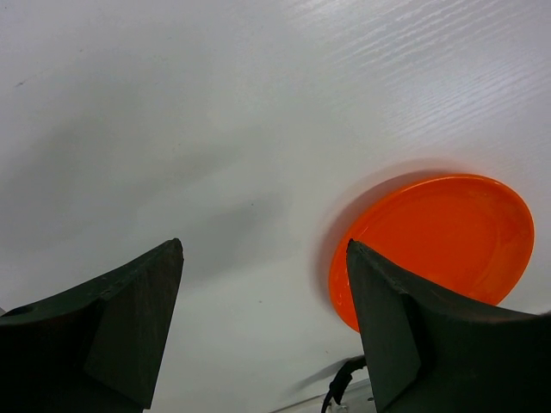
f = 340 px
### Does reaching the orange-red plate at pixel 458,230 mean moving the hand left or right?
right

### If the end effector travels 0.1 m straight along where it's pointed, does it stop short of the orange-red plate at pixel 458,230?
no

